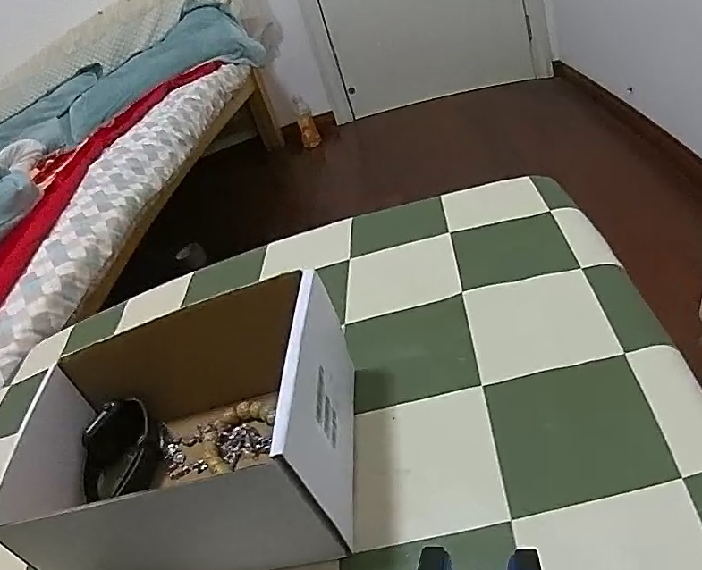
Say which is more distant from the camera: the spot at (493, 249) or the green-and-cream checkered table at (572, 407). Reply in plain English.
When the spot at (493, 249) and the green-and-cream checkered table at (572, 407) are compared by camera distance, the farther is the spot at (493, 249).
Which has more distance from the camera: the spot at (638, 181) or the open white cardboard box at (197, 537)? Reply in plain English.
For the open white cardboard box at (197, 537) versus the spot at (638, 181), the deeper object is the spot at (638, 181).
Work out whether the black watch at (121, 443) or the spot at (570, 160) is the more distant one. Reply in plain English.
Of the black watch at (121, 443) and the spot at (570, 160), the more distant from the viewpoint is the spot at (570, 160).
What's the distance to the spot at (274, 451) from the camera position? Reply in plain English.
The distance between the lens and the spot at (274, 451) is 17.2 centimetres.
Taking 90 centimetres as the threshold, is the spot at (344, 37) beyond it from the camera? (Y/N)
Y.
